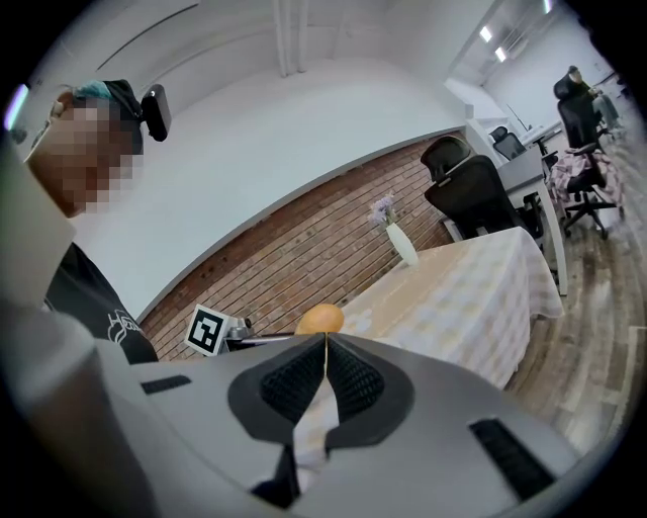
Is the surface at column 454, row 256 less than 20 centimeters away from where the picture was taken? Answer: no
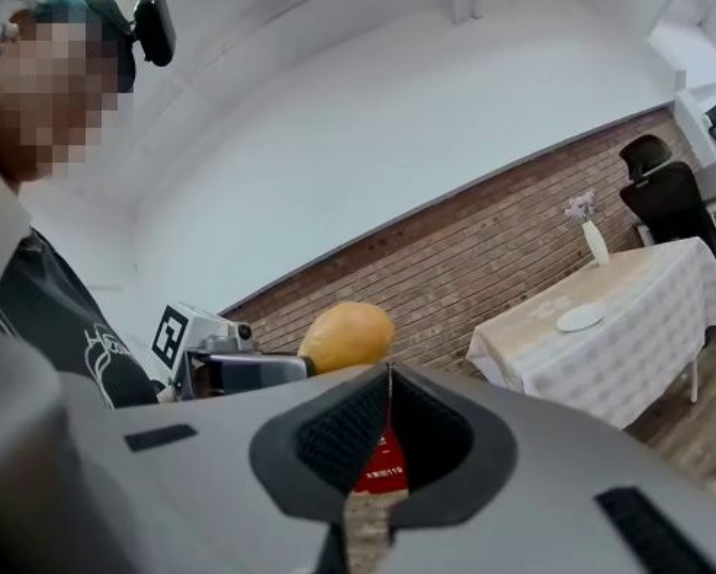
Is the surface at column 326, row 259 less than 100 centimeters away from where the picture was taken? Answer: no
